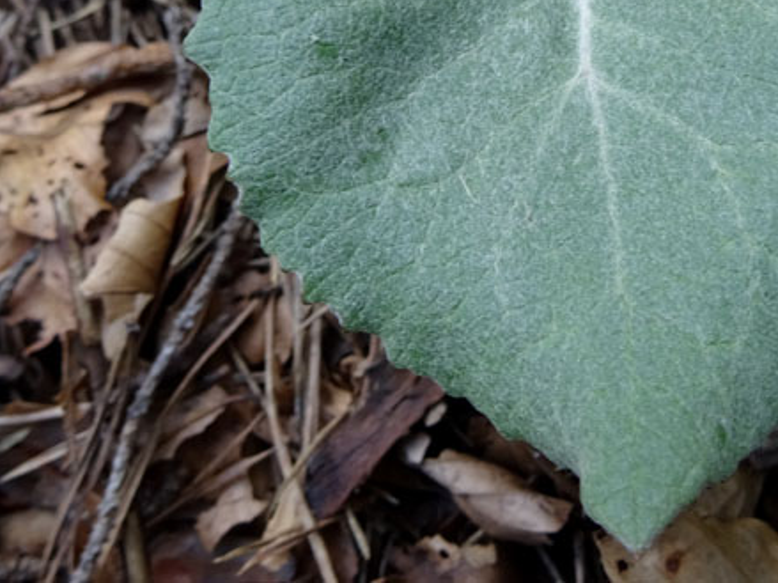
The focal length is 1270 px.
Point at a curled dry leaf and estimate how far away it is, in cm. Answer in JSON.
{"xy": [48, 149], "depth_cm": 24.6}
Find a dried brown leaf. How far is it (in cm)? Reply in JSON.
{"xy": [135, 256], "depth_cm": 23.3}
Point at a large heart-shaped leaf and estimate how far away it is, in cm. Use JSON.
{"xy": [606, 116], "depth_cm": 18.0}
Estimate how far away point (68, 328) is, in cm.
23.6
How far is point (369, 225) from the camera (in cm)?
17.3
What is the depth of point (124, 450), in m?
0.224
